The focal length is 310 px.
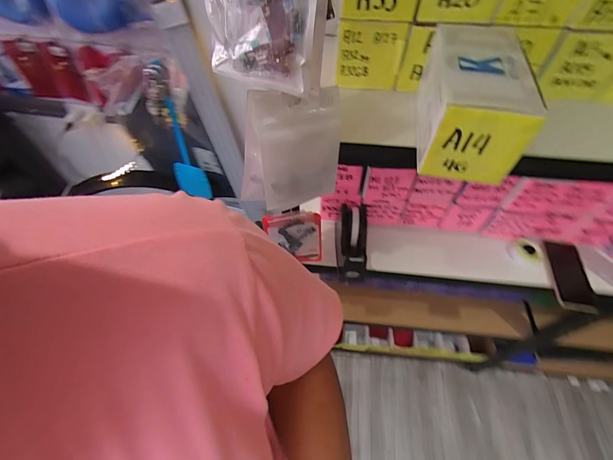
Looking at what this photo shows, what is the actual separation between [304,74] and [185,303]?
0.239 meters

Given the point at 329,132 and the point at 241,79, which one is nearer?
the point at 241,79

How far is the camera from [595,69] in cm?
42.8

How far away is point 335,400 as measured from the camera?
34.4 cm

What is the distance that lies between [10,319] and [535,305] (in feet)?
4.023

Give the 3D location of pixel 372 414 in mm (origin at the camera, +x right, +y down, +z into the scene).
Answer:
(275, 769, 1301)

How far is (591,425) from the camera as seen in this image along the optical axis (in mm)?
1259

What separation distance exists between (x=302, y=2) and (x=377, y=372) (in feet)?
4.715

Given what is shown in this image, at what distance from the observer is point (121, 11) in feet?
2.004

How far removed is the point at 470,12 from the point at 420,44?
64mm

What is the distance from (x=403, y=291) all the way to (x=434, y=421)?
0.661 m

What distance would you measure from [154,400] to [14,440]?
0.045 m

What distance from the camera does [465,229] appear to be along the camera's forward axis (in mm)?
756

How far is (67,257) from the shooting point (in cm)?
12.4

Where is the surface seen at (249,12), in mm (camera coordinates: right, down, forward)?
(-47, -179, 257)

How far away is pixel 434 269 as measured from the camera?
0.699 m

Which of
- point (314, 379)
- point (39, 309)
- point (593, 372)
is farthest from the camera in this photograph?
point (593, 372)

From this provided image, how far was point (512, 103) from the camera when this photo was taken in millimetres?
303

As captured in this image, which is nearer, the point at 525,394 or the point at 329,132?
the point at 329,132

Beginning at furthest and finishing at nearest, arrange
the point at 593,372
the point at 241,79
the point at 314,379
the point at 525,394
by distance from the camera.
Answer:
the point at 525,394, the point at 593,372, the point at 314,379, the point at 241,79

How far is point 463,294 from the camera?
1019 mm

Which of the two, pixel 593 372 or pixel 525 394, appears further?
pixel 525 394

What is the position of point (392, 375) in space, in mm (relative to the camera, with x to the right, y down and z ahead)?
(379, 640, 1376)
